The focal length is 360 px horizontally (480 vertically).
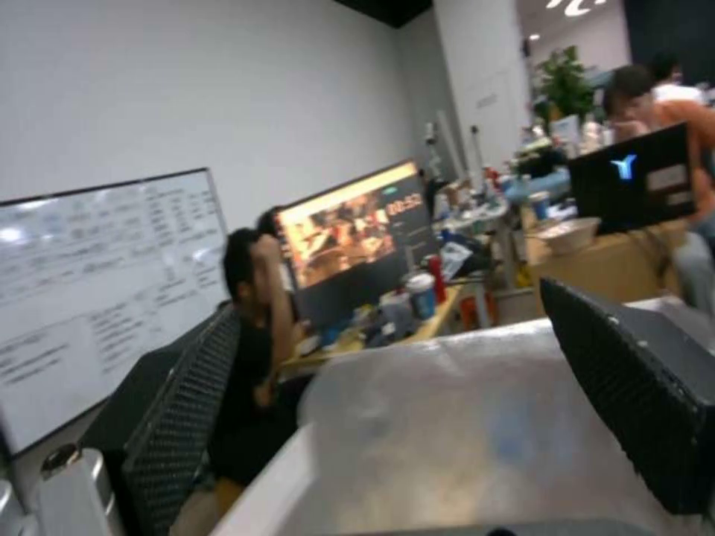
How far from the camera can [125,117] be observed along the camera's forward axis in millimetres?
2277

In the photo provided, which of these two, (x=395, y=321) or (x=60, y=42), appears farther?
(x=60, y=42)

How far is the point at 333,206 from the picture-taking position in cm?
136.5

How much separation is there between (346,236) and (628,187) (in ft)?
3.263

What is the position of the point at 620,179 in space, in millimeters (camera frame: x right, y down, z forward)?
(916, -239, 1242)

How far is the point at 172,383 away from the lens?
0.265 feet

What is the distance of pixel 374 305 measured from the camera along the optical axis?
54.84 inches

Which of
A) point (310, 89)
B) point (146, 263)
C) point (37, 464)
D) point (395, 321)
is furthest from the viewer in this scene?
point (310, 89)

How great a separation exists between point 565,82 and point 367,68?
240.0cm

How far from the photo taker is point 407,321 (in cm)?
127.1

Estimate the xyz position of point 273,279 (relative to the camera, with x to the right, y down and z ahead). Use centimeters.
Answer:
(-32.3, 2.6, 141.0)

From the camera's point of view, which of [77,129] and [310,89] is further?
[310,89]

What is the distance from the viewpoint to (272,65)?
134.85 inches

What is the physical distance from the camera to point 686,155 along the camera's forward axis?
1161mm

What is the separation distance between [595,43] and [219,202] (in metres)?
4.987

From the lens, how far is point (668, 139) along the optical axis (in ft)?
3.852

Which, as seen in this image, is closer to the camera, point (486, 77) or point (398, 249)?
point (398, 249)

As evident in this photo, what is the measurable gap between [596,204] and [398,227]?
71.3 centimetres

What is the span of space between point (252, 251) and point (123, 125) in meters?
1.517

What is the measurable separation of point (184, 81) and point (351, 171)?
198.9 cm

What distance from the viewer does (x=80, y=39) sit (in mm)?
2136

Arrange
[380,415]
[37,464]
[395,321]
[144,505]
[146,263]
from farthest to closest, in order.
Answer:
[146,263], [37,464], [395,321], [380,415], [144,505]

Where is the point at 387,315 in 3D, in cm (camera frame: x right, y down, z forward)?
(10.9, 11.6, 125.9)
